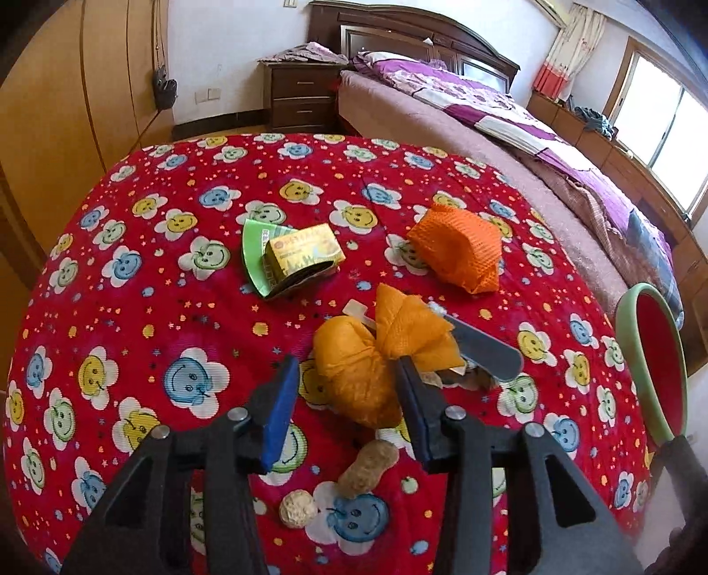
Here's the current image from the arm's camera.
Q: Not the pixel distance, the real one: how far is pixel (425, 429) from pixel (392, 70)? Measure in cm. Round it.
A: ~164 centimetres
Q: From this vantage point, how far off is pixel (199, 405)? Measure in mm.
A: Somewhere near 112 millimetres.
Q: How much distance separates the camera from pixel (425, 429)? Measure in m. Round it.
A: That's 0.07 metres.
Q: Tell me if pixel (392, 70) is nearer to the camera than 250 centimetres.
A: Yes
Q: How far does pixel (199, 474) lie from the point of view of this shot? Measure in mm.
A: Estimated at 90 millimetres.
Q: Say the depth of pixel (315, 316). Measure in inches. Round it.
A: Close to 6 inches.
